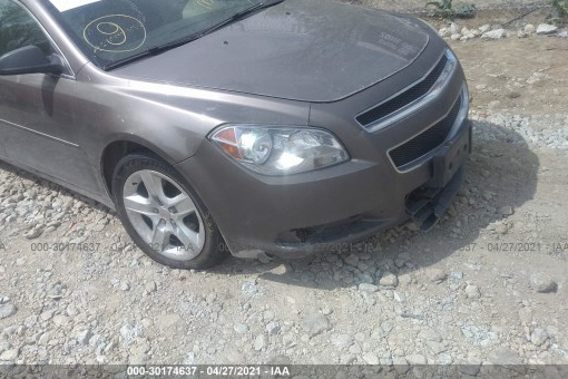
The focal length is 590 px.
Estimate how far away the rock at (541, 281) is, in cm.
258.6
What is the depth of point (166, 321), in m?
2.854
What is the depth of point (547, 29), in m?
5.152
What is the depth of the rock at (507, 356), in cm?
229.5
